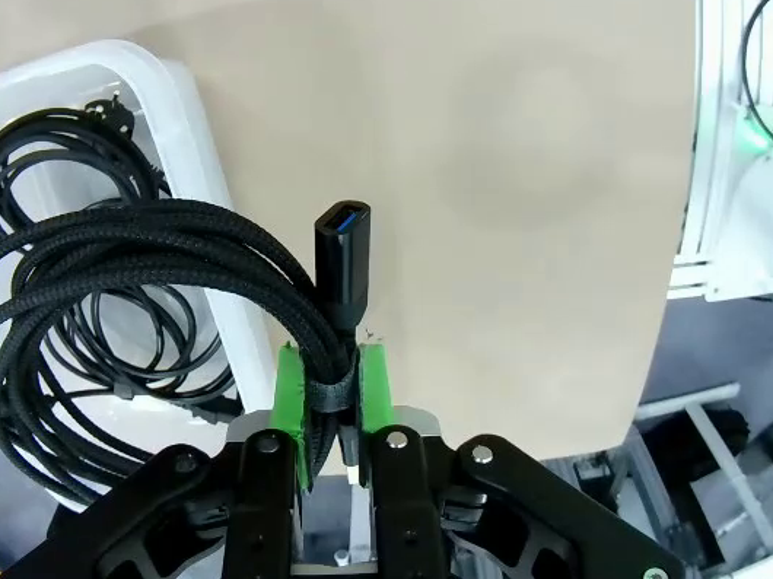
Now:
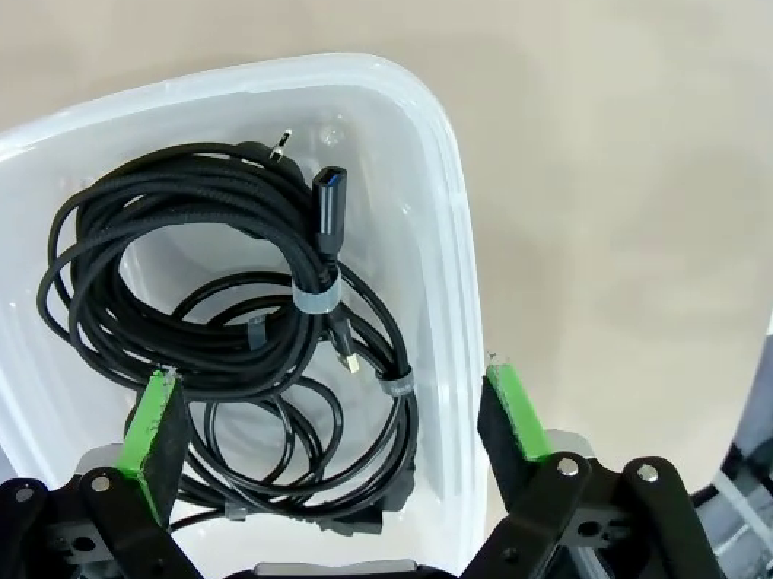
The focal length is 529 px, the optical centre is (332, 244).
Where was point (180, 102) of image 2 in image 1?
[4, 85]
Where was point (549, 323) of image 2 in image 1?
[387, 252]
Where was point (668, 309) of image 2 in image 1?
[525, 252]
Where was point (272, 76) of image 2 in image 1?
[49, 64]
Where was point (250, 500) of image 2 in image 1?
[131, 381]
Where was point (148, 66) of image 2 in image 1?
[49, 44]
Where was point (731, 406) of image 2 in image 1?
[630, 364]
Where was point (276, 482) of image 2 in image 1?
[160, 371]
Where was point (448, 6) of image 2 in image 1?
out of view
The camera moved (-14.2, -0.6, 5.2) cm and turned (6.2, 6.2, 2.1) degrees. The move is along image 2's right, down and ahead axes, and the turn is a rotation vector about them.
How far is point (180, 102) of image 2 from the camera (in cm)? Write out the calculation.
Same point in image 1: (4, 85)
Lens distortion: too large to triangulate
Depth by eye ≈ 15.7 cm
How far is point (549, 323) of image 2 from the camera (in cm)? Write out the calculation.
Same point in image 1: (387, 252)
Lens distortion: too large to triangulate
Depth by eye ≈ 32.5 cm
